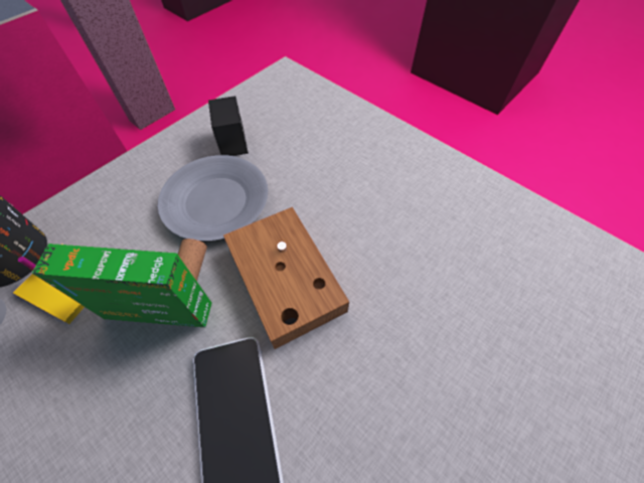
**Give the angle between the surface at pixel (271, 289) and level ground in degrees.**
0

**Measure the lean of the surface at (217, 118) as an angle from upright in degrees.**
90

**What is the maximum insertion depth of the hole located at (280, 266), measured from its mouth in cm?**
0.8

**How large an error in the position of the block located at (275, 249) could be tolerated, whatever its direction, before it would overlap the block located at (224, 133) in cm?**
14.7

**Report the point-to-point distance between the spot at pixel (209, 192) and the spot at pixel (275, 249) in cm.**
15.3

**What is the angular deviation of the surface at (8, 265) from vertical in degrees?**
2

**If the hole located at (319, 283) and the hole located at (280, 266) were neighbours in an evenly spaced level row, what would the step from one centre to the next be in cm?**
5.0

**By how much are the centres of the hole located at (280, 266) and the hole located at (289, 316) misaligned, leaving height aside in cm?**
6.1

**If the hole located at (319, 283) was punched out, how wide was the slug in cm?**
1.4

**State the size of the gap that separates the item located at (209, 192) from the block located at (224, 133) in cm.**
1.1

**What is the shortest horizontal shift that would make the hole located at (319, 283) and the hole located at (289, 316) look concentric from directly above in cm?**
4.9

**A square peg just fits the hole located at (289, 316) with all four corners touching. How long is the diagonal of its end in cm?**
1.9

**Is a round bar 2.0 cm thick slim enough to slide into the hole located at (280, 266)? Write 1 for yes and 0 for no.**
0

